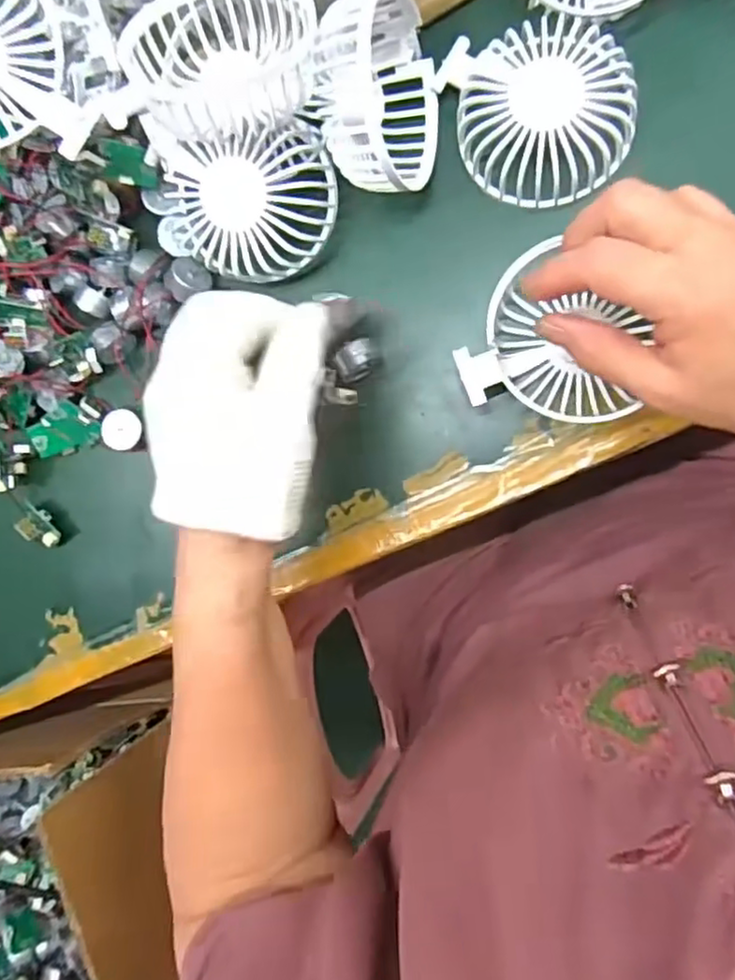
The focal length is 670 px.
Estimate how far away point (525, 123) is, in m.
0.316
